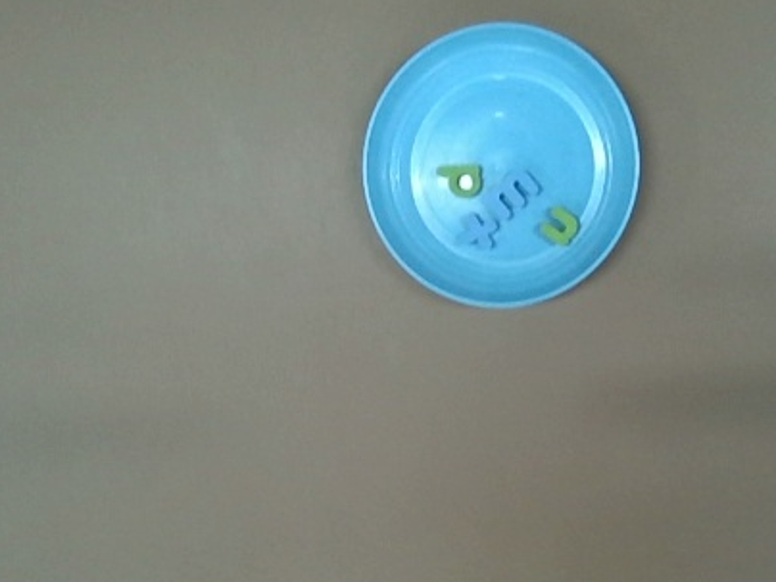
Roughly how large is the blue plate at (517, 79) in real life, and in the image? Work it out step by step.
True size ≈ 19.9 cm
Opposite edges: (501, 24), (501, 308)
Size in pixels = 308 − 24 = 284 px
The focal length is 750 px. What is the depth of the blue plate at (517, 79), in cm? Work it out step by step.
Depth = focal length × true size ÷ size in pixels = 750 × 19.9 ÷ 284 = 52.6 cm
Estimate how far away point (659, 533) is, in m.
0.599
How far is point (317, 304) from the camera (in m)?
0.590
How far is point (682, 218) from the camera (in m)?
0.554
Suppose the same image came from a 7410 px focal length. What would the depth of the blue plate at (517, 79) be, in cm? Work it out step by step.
Depth = focal length × true size ÷ size in pixels = 7410 × 19.9 ÷ 284 = 519.2 cm
